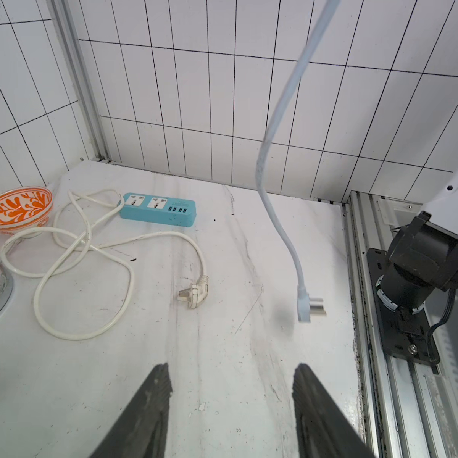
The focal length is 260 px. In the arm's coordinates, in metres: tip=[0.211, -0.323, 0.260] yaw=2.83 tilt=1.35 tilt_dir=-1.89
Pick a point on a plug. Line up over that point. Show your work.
Plug: pixel (307, 305)
Spot straight below the gripper: below the image
Offset right in the image: about 0.121 m
Offset up in the image: about 0.180 m
Image right, in the arm's axes = (cos(yaw), sin(yaw)) = (cos(2.83), sin(2.83)) = (-0.952, 0.307)
Image up, in the arm's axes = (-sin(yaw), cos(yaw)) = (-0.307, -0.952)
Move = offset right * image right + offset up * image up = 0.121 * (-0.952, 0.307) + 0.180 * (-0.307, -0.952) = (-0.170, -0.134) m
Goal = tip + move = (0.211, -0.323) + (-0.170, -0.134) = (0.041, -0.457) m
Length of the move = sqrt((-0.170)^2 + (-0.134)^2) = 0.216 m
Lined up already (within 0.02 m)? 0.216 >= 0.02, so no
